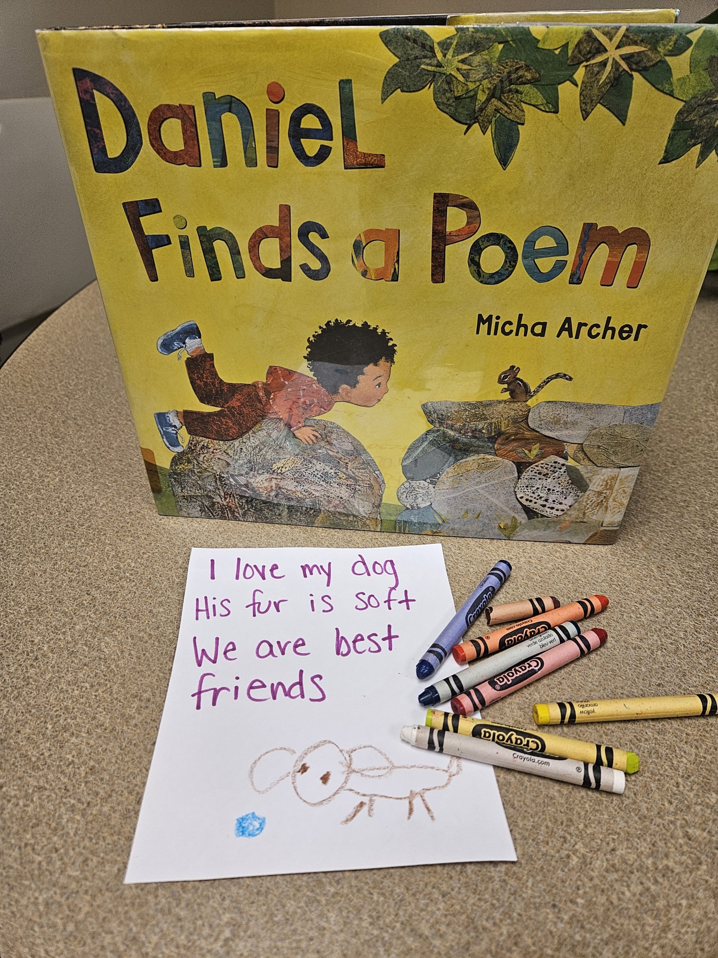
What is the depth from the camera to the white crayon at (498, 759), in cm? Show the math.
Edges: (400, 732), (624, 784)
Actual size across the line of sight ≈ 12.8 cm
Size in the image = √((624 - 400)² + (784 - 732)²) = 230 px
Focal length ≈ 670 px
Depth = focal length × actual size / size in the image = 670 × 12.8 / 230 = 37.3 cm
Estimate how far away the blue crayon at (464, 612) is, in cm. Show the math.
Edges: (508, 562), (418, 678)
Actual size across the line of sight ≈ 9.9 cm
Size in the image = √((508 - 418)² + (678 - 562)²) = 147 px
Depth = focal length × actual size / size in the image = 670 × 9.9 / 147 = 45.1 cm
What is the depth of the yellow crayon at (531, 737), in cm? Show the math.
Edges: (425, 718), (638, 764)
Actual size across the line of sight ≈ 12.3 cm
Size in the image = √((638 - 425)² + (764 - 718)²) = 218 px
Depth = focal length × actual size / size in the image = 670 × 12.3 / 218 = 37.8 cm
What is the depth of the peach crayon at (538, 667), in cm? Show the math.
Edges: (452, 711), (605, 631)
Actual size across the line of sight ≈ 10.8 cm
Size in the image = √((605 - 452)² + (711 - 631)²) = 173 px
Depth = focal length × actual size / size in the image = 670 × 10.8 / 173 = 41.8 cm
